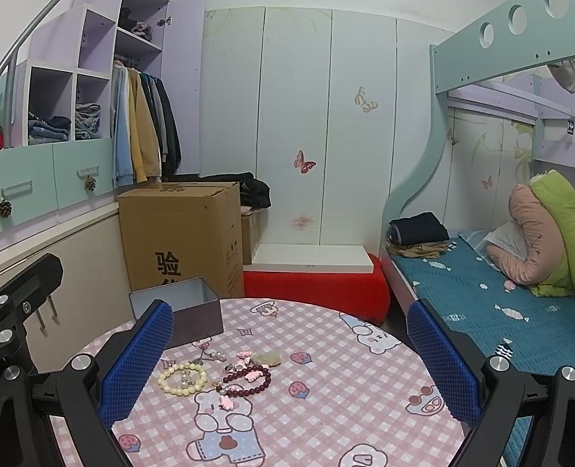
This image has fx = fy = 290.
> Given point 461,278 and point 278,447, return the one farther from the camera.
point 461,278
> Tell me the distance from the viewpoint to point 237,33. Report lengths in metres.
roughly 1.42 meters
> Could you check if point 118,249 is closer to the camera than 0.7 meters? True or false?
false
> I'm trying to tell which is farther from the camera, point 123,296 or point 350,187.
point 350,187
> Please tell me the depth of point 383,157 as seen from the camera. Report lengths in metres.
roughly 1.61 meters
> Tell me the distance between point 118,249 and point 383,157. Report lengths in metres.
roughly 1.47 meters
